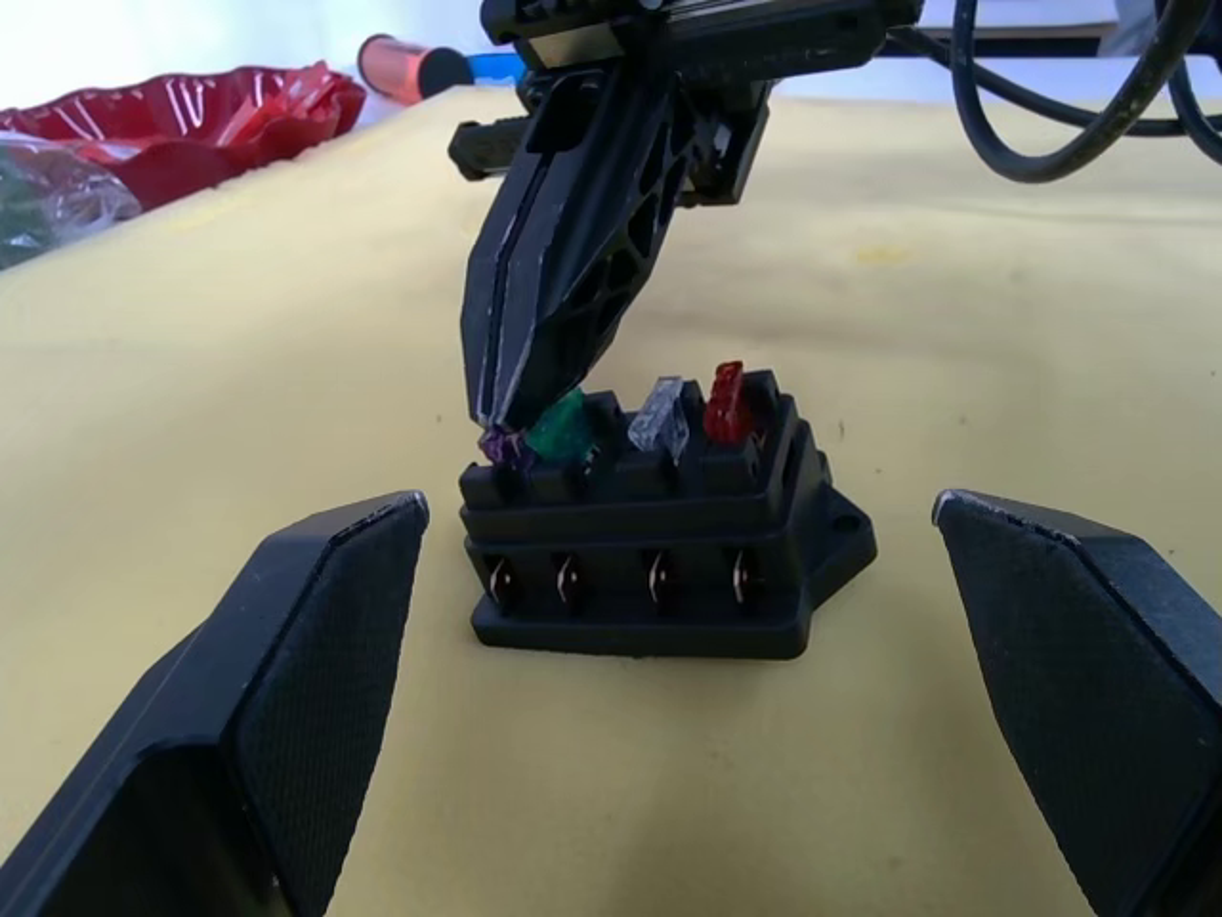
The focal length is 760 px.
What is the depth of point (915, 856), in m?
0.098
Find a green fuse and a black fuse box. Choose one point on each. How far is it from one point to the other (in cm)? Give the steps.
Green fuse: at (562, 438), depth ≈ 14.1 cm
Black fuse box: at (631, 554), depth ≈ 13.7 cm
Offset in the image plane ≈ 2.4 cm
Depth offset = 14.1 - 13.7 = 0.4 cm
Distance = √(offset in the image plane² + depth offset²) = √(2.4² + 0.4²) = 2.4 cm
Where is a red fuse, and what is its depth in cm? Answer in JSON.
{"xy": [728, 415], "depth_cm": 13.2}
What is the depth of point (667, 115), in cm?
15.2
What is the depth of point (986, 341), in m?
0.210
